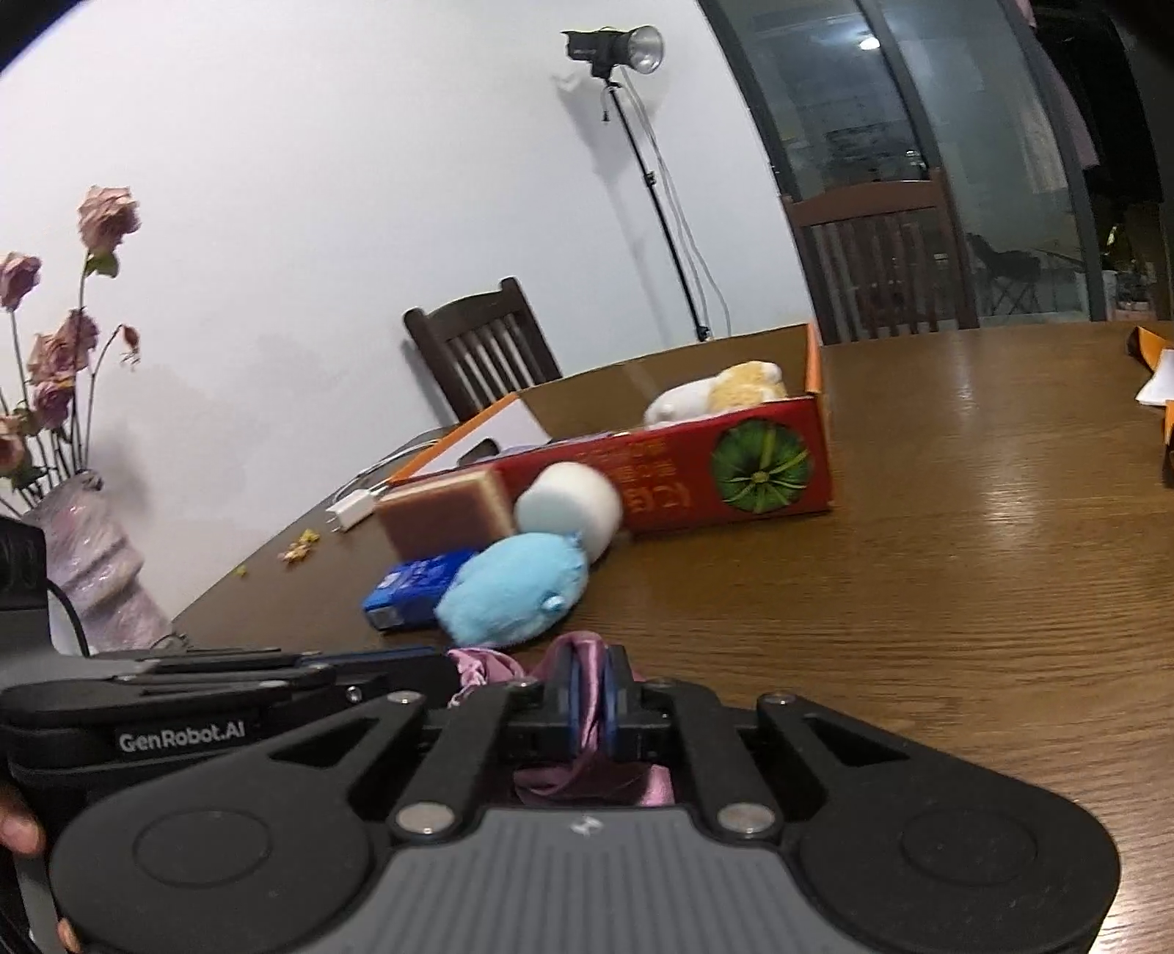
Before I pick it up, is the light-blue plush wider than 16cm?
Options: Yes | No
No
Estimate how far from the lens the light-blue plush is.
Options: 28.1cm | 14.0cm | 56.4cm | 113.1cm
28.1cm
What is the depth value of the blue pack?
Options: 64.7cm | 33.1cm | 16.9cm | 8.7cm
33.1cm
Estimate the real-world distance between the orange-red cardboard box seen at column 756, row 461 and the blue pack seen at column 405, row 601.
Options: 22.8cm | 13.1cm
22.8cm
